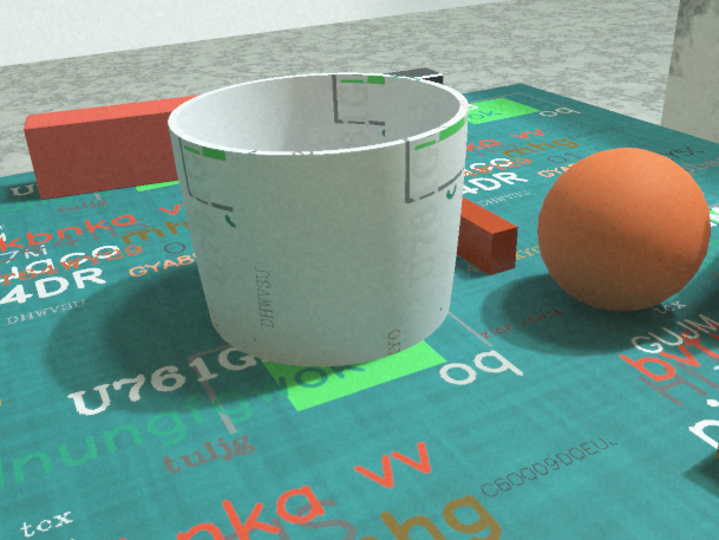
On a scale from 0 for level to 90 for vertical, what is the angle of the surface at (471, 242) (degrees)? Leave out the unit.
90
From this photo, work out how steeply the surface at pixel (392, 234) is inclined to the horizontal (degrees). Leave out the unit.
87
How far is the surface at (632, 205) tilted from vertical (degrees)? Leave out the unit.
40
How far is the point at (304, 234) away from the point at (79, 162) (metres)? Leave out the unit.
0.256
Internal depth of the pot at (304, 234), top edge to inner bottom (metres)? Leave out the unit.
0.082
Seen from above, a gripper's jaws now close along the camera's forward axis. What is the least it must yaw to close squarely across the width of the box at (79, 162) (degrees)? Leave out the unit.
18
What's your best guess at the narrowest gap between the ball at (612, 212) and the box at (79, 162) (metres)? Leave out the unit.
0.234
